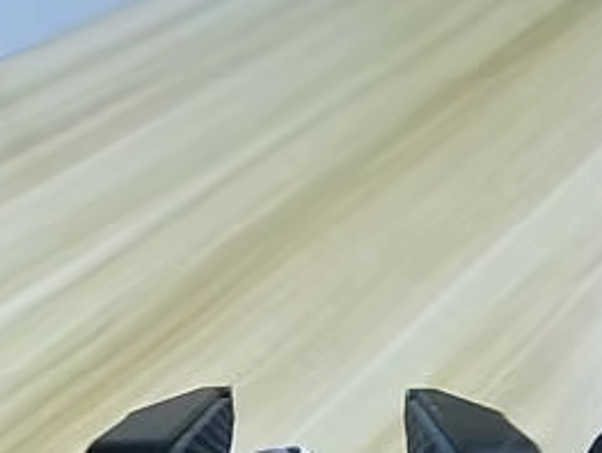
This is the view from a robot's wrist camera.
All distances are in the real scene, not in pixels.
How long would a straight line from the point at (x=282, y=129) to the point at (x=17, y=195) be? Around 19.0 cm, point to point.
Let me know the depth of the point at (x=431, y=8). Its depth is about 64.4 cm.
Say which is more distant from the camera: the point at (x=481, y=380) or the point at (x=145, y=252). The point at (x=145, y=252) is further away.
